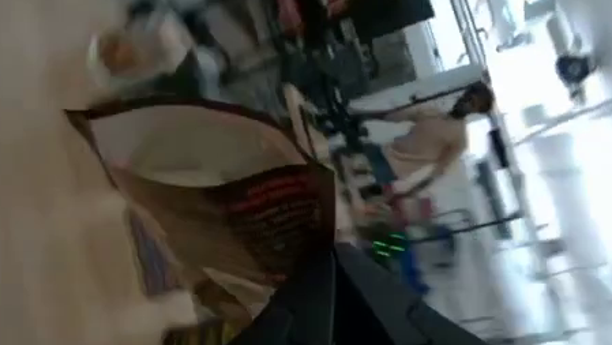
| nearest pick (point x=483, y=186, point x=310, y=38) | Point x=310, y=38. |
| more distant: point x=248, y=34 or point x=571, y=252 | Point x=571, y=252. |
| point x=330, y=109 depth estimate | 9.2 ft. |
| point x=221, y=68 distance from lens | 8.4 ft. |
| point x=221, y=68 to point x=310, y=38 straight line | 1.8 ft. |
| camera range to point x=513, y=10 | 13.6 ft. |
